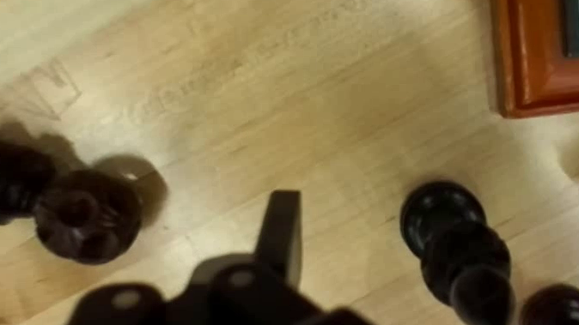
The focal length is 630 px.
How far off is pixel (125, 85) from whoever took this picture?

0.23 meters

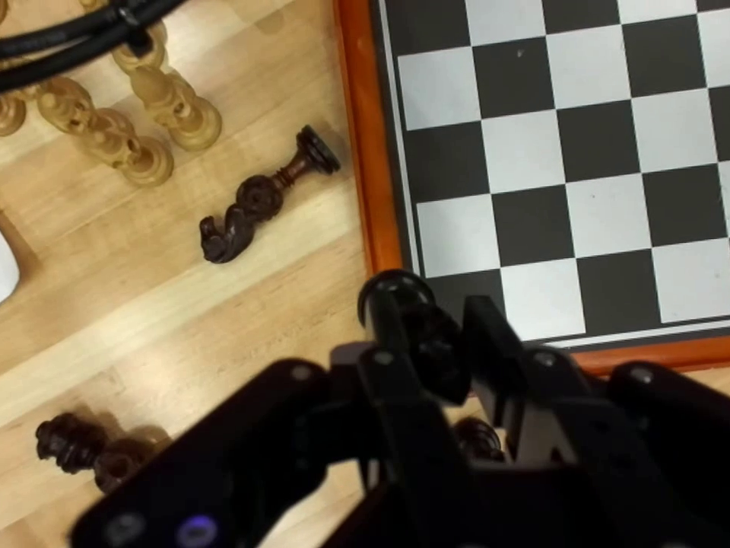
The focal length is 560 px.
How far off is the chessboard at (381, 222) from whoever took this picture?

0.30 meters

